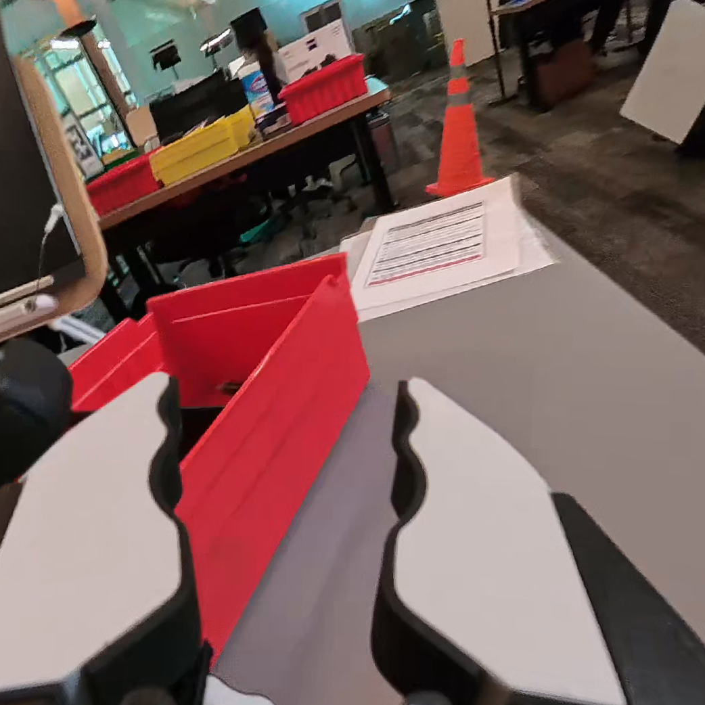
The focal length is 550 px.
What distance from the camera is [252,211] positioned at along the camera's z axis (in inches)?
98.05

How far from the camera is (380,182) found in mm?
2132

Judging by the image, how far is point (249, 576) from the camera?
283 mm

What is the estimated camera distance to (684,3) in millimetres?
2227

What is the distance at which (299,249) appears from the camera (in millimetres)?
3498

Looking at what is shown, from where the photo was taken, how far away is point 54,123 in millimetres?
485

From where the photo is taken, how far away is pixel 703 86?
7.491ft

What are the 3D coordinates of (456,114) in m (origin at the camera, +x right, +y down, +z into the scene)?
(0.484, -1.198, 3.059)

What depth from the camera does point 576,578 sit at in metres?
0.078

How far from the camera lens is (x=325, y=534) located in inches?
12.34
